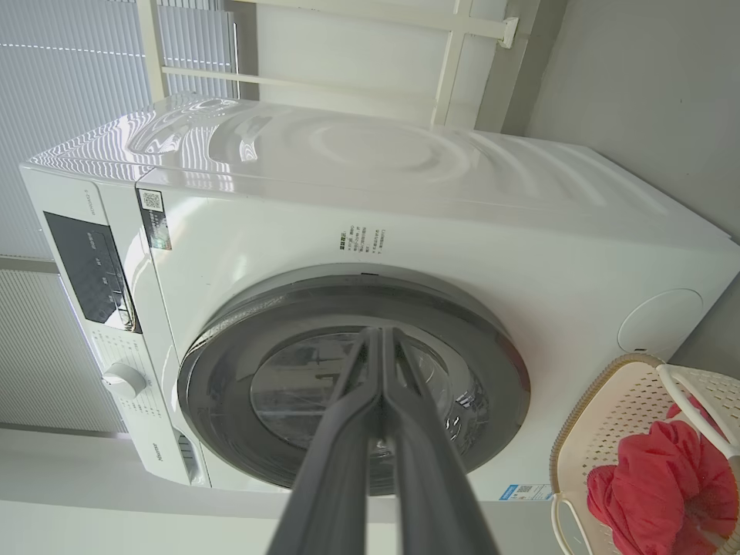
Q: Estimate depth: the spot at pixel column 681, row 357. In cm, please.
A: About 52.2 centimeters
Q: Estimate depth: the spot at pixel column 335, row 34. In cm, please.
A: About 117.7 centimeters
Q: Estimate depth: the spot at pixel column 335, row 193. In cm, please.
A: About 42.7 centimeters
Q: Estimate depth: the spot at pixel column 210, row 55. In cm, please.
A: About 119.8 centimeters
